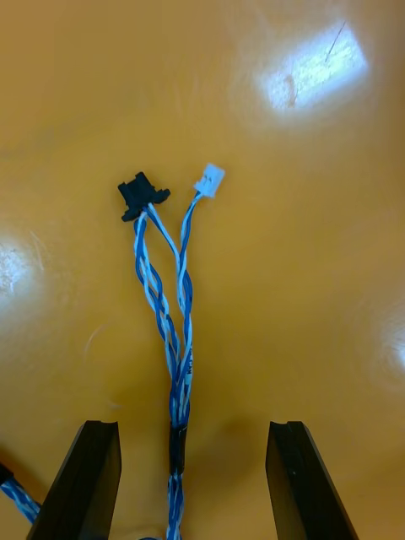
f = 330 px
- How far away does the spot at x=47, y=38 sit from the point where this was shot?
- 9.0 centimetres.
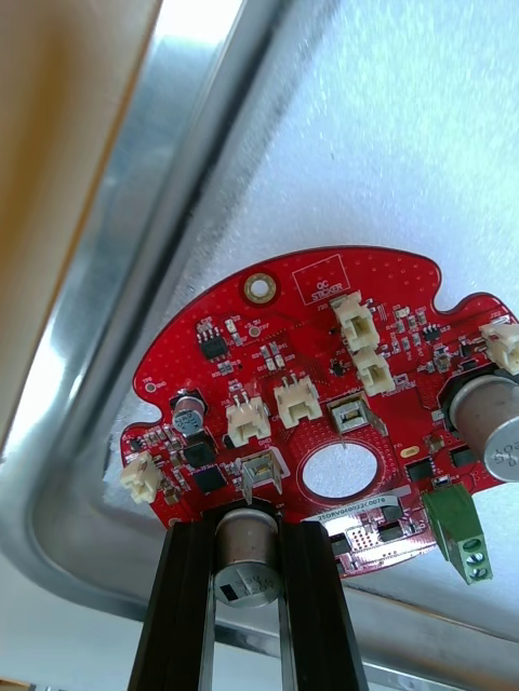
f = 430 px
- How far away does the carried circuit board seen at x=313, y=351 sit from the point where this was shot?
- 9.9 centimetres.
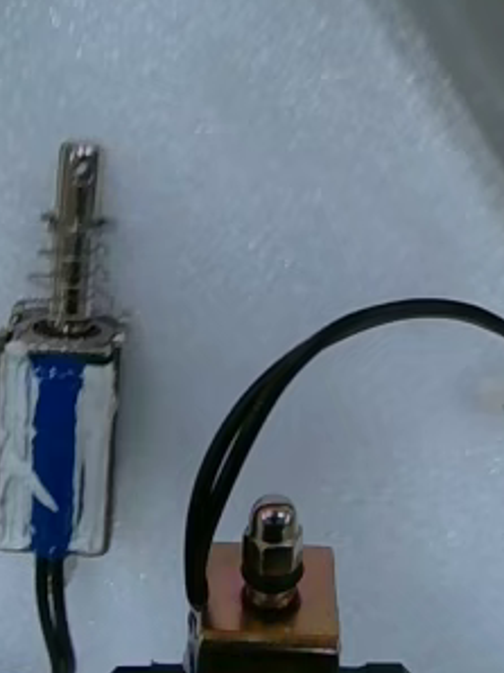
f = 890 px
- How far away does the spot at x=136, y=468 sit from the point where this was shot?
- 13.1 centimetres.
